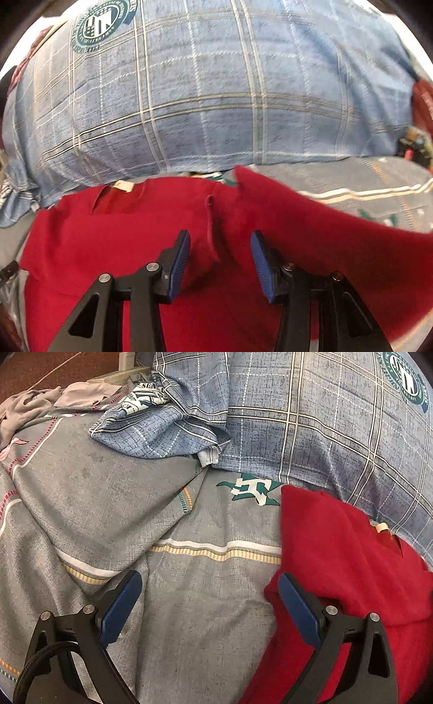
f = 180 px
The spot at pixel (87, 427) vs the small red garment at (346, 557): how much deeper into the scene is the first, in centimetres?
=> approximately 2.8cm
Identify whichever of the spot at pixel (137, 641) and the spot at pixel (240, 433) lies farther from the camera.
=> the spot at pixel (240, 433)
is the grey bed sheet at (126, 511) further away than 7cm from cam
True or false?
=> true
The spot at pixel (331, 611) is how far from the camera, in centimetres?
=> approximately 6.5cm
